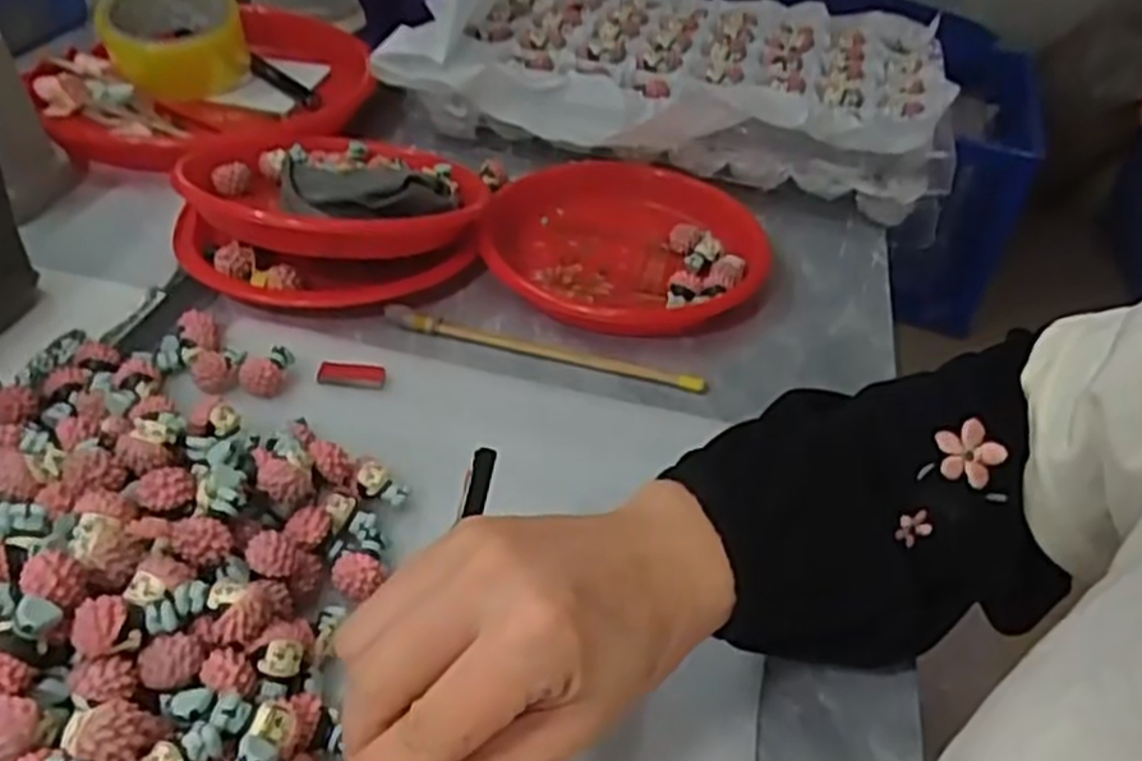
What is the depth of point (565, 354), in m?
0.50
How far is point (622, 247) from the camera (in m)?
0.56
